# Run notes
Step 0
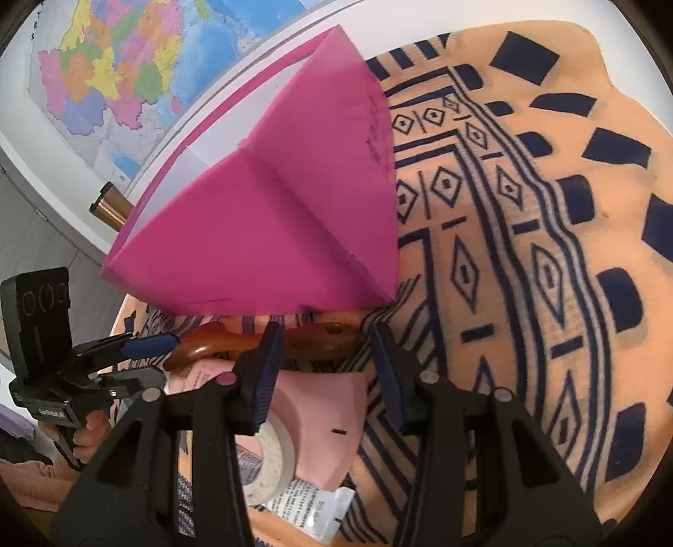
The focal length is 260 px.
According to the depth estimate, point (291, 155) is 7.1 cm from the camera.
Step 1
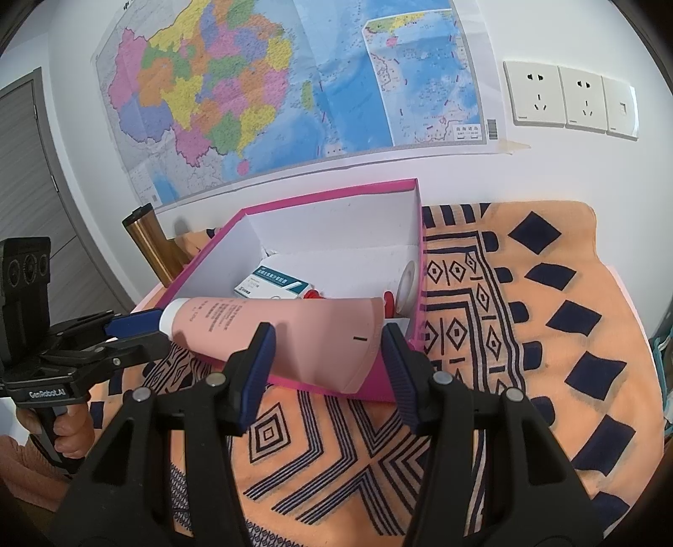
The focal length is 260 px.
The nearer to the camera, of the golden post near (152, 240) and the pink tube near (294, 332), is the pink tube.
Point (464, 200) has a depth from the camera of 32.9 cm.
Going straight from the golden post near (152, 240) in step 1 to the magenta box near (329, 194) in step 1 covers 40.9 cm.
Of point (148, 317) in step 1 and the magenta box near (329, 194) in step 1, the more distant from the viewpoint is the magenta box near (329, 194) in step 1.
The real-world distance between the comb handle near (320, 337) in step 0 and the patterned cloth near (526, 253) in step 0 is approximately 11.1 cm.
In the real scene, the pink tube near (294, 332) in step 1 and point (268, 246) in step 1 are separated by 35.3 cm, point to point.
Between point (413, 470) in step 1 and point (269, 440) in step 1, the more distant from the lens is point (269, 440) in step 1.
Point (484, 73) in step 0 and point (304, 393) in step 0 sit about 31.5 cm from each other.
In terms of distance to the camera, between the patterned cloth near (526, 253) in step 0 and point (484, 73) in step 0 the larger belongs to point (484, 73) in step 0.
